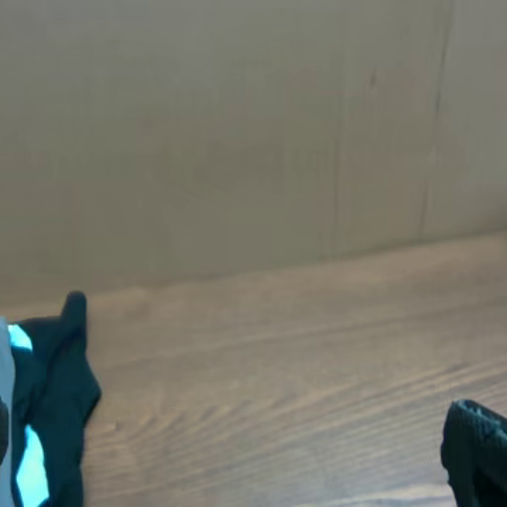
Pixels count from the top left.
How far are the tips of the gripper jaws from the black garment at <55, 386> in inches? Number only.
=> 17.0
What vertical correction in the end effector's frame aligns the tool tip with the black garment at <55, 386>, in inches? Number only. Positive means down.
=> 10.2
